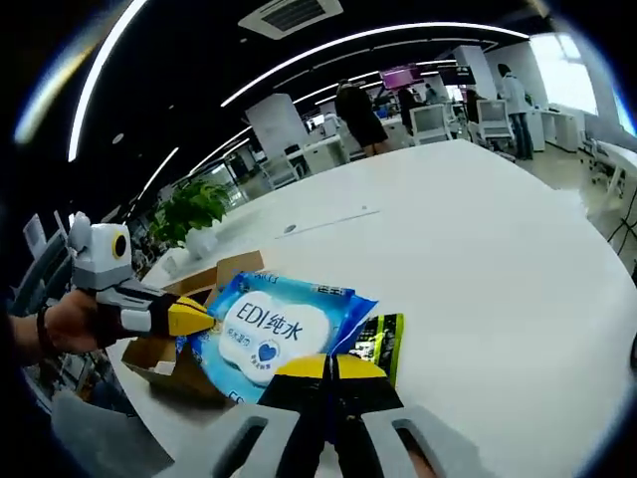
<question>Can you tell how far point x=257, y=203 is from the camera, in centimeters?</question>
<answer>110.7 cm.</answer>
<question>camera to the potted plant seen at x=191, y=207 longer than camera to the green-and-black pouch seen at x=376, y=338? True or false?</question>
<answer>True.</answer>
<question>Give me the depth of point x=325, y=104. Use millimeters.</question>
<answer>5162 mm.</answer>
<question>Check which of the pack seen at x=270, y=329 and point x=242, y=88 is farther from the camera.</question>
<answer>Point x=242, y=88.</answer>
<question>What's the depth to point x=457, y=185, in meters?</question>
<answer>0.416 m.</answer>
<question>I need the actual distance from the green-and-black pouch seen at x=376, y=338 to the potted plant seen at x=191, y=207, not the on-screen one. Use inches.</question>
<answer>30.0 in.</answer>
